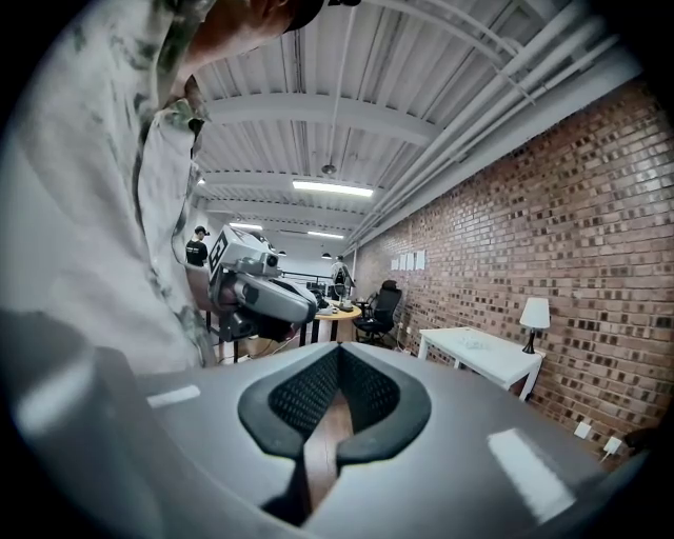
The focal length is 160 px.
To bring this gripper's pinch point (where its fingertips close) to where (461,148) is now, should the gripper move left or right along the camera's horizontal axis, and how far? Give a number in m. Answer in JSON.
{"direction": "right", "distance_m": 1.254}

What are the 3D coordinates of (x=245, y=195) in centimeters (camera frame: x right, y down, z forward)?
(-254.7, -192.9, 379.2)

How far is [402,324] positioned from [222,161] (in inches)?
173.33

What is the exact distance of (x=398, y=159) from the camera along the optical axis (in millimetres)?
2060

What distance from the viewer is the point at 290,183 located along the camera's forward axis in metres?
2.819

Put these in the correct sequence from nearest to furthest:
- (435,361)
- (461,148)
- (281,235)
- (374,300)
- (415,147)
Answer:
(461,148)
(435,361)
(415,147)
(374,300)
(281,235)

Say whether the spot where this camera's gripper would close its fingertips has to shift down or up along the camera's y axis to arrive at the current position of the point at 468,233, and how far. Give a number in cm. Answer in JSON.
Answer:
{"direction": "up", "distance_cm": 39.4}

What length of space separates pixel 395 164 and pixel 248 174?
2782mm

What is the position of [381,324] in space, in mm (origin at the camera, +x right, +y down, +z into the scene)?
(631, 873, 2213)

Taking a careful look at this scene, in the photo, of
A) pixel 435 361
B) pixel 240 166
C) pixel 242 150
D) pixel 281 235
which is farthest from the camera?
pixel 281 235

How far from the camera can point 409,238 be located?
2628mm

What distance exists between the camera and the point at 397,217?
3.126m

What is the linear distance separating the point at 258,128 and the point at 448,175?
2622 mm

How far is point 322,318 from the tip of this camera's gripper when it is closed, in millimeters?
1348

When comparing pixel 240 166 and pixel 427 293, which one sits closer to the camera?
pixel 427 293

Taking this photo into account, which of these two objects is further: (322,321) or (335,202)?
(335,202)

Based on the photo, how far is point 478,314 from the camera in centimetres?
115.2

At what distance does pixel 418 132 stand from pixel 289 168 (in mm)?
2259

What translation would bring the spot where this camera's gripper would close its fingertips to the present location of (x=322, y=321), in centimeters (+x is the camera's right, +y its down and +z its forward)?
(-35.1, 120.4, 332.4)

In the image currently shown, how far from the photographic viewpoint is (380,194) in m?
3.057

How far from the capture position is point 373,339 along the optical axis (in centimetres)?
233.3

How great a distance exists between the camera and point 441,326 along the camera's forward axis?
160.5 cm

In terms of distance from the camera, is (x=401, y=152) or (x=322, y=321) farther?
(x=322, y=321)

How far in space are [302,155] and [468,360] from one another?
3084mm

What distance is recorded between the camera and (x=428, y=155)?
4.575 feet

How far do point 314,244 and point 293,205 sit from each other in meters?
1.428

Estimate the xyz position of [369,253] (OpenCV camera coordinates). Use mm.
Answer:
(958, -391, 4952)
